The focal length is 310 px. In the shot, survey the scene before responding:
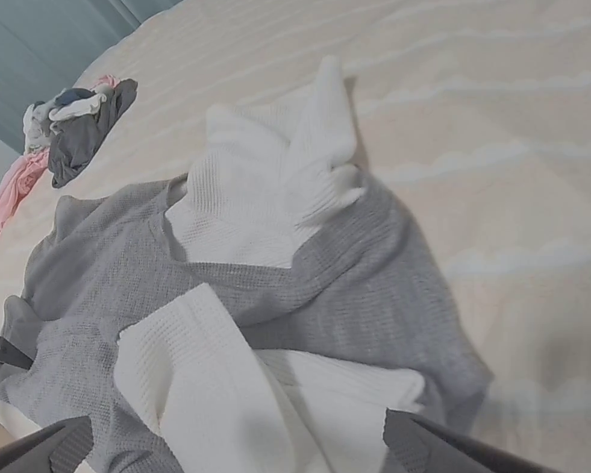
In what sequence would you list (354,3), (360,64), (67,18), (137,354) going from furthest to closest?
1. (67,18)
2. (354,3)
3. (360,64)
4. (137,354)

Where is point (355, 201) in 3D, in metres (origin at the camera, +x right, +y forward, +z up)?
(0.037, 0.193, 0.021)

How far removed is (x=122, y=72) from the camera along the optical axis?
0.805 metres

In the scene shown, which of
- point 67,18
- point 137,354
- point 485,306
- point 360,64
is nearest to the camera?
point 137,354

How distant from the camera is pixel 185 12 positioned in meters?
0.885

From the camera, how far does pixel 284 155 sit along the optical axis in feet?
0.826

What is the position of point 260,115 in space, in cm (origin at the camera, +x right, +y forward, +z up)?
(-3.1, 29.4, 11.8)

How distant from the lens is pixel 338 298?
19.4cm

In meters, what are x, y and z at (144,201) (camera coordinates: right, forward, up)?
(-0.170, 0.329, 0.042)

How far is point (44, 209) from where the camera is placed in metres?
0.513

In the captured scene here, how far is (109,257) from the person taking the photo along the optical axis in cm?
29.8

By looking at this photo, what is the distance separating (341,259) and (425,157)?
0.103 m

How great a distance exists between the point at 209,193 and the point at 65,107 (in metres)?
0.552

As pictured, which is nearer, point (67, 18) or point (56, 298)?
point (56, 298)

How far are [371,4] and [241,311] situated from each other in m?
0.444

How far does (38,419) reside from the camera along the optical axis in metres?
0.220

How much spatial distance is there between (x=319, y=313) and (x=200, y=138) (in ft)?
0.890

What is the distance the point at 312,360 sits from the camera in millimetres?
156

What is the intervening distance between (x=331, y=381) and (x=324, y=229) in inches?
3.75

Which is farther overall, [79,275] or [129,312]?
[79,275]

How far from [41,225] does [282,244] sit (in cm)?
53.0

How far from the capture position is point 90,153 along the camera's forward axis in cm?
51.8

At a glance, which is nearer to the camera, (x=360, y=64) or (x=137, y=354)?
(x=137, y=354)
